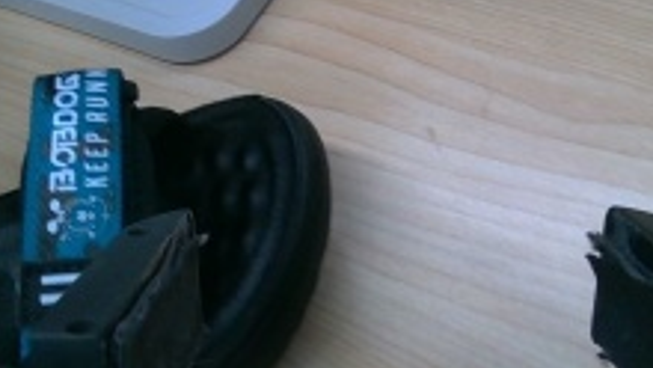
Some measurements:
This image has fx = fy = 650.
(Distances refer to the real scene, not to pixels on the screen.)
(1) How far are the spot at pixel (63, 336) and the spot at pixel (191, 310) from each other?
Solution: 2.9 centimetres
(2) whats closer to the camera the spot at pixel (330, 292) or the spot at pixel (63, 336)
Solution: The spot at pixel (63, 336)
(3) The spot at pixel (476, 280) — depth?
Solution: 17.1 centimetres
